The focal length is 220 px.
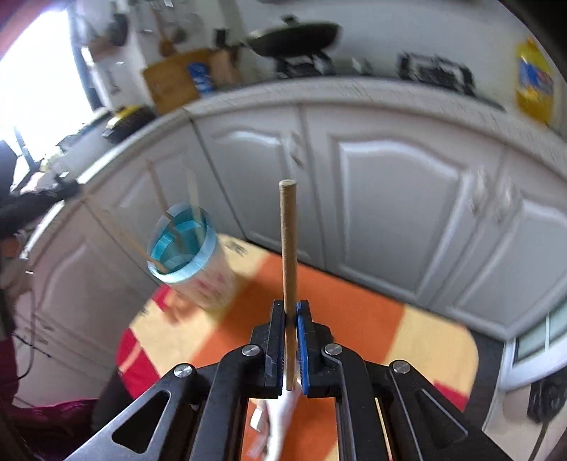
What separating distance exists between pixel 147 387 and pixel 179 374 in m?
0.354

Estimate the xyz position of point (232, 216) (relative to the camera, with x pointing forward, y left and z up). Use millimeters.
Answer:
(996, 249, 165)

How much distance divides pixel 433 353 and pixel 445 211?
324 millimetres

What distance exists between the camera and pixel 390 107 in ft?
1.005

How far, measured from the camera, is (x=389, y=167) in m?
0.413

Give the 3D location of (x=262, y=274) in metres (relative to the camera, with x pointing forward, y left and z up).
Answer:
(0.389, 0.041, -0.041)

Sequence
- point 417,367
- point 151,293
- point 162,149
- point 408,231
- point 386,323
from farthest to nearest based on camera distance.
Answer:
point 151,293 > point 162,149 > point 408,231 > point 386,323 > point 417,367

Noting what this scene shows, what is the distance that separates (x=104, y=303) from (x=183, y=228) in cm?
56.4

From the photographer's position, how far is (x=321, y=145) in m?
0.471

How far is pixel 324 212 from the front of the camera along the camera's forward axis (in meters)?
0.647

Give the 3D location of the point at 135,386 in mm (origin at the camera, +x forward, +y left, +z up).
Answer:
(276, 277, -249)

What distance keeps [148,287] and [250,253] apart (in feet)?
1.846

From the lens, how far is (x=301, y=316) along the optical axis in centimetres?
10.5

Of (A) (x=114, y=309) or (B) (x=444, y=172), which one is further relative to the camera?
(A) (x=114, y=309)

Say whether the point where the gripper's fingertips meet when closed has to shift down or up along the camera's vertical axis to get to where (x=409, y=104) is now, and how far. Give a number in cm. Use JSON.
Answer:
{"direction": "up", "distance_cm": 29.0}

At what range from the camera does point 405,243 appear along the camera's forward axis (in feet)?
1.776

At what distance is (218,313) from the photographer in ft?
1.163

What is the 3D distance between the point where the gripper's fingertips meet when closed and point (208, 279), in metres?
0.204

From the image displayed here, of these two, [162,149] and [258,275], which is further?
[162,149]

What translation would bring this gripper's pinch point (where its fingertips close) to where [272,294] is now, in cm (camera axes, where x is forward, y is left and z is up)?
(22.9, 2.3, -3.5)

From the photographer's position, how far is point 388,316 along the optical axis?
29.0 cm

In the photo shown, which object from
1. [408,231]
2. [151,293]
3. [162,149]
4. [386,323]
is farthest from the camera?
[151,293]

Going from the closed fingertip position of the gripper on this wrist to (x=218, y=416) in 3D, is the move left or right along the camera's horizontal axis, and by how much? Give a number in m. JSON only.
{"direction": "left", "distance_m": 0.020}

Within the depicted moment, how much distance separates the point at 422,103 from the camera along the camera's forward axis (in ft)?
0.823

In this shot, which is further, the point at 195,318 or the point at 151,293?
the point at 151,293

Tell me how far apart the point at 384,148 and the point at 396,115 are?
0.085 metres

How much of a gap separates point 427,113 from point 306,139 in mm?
296
